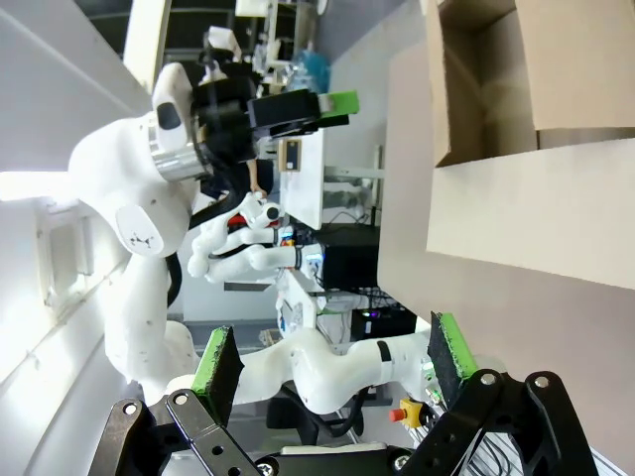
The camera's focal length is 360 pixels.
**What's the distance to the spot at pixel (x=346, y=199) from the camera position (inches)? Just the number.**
132.2

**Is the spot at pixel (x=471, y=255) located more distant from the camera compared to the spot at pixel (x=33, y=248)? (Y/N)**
N.

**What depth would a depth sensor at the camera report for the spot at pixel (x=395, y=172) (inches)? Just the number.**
33.3

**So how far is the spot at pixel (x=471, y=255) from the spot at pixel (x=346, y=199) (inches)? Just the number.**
116.8

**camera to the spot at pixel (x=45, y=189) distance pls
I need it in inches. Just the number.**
79.9

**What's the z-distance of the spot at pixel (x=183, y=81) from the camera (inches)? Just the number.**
13.4

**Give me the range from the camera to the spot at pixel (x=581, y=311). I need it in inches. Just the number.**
13.7

